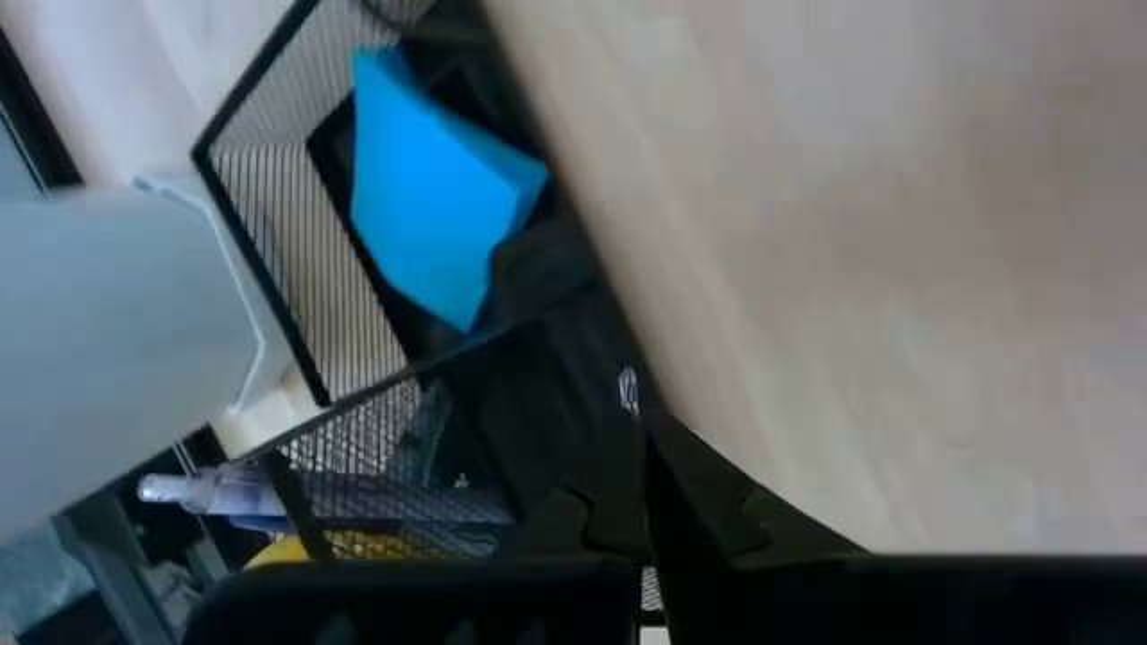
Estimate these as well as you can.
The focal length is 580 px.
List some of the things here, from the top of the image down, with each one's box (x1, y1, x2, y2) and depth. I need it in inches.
black mesh desk organizer: [194, 0, 636, 559], 7.7 in
blue sticky note pad: [351, 48, 548, 331], 7.7 in
white plastic container: [0, 177, 290, 539], 9.0 in

